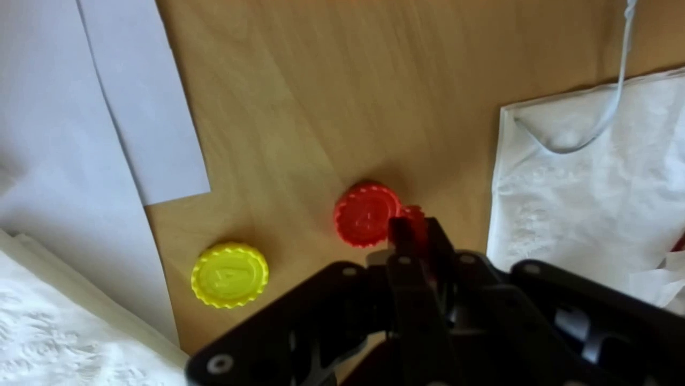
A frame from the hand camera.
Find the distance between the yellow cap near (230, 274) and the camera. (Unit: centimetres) Its depth is about 16.6 centimetres.
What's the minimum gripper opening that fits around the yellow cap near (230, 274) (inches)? That'd be about 1.2 inches.
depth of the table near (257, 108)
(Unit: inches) It's about 5.6 inches away.
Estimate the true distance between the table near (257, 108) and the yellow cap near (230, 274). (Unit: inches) That's roughly 2.8 inches.
